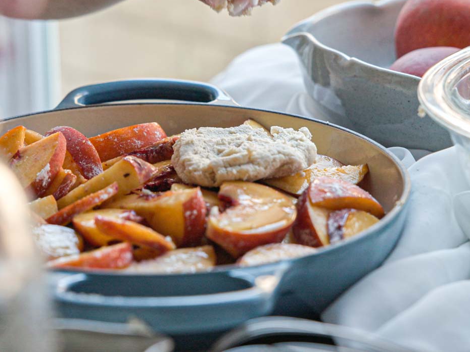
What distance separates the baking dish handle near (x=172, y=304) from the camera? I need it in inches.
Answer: 20 inches
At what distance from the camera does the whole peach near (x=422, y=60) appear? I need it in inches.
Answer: 33 inches
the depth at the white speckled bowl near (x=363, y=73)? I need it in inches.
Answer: 32 inches
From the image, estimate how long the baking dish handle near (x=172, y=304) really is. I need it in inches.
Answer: 5 inches
